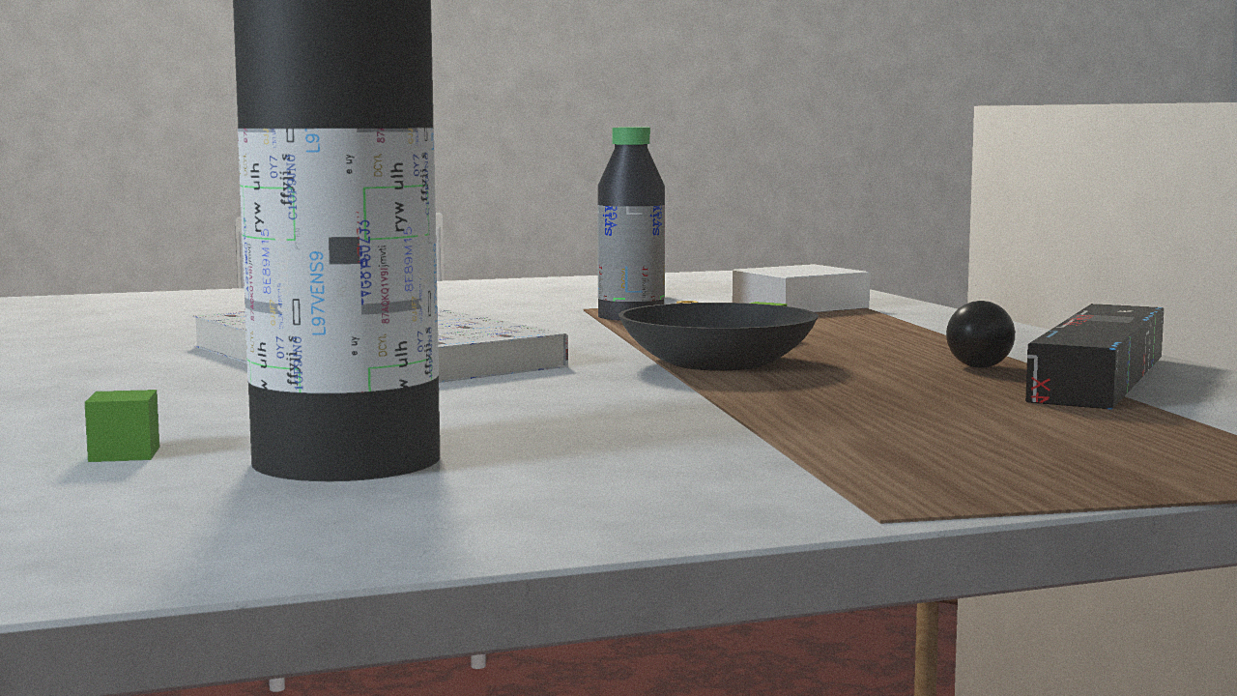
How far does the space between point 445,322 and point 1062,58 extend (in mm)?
4049

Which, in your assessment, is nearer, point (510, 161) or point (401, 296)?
point (401, 296)

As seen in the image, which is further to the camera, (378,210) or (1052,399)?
(1052,399)

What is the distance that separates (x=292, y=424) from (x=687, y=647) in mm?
2418

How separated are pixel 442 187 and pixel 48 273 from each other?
1050 mm

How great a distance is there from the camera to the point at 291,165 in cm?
64.8

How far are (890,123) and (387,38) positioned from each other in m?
4.029

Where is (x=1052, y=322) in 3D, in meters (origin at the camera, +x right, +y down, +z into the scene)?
(0.446, -0.026, 1.544)

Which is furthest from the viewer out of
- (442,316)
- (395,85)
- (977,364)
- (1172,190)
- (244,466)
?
(1172,190)

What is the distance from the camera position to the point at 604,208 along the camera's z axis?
3.871 ft

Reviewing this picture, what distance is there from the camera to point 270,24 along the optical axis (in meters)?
0.642

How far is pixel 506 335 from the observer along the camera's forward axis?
0.958 m

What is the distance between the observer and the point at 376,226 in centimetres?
65.6

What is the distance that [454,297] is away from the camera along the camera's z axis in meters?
1.353

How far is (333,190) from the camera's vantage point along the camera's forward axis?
0.648 m

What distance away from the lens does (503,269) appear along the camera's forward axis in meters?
4.237

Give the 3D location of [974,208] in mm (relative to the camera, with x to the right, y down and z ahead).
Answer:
(396, -155, 1673)

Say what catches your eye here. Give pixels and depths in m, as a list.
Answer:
- block (122, 425): 0.706 m
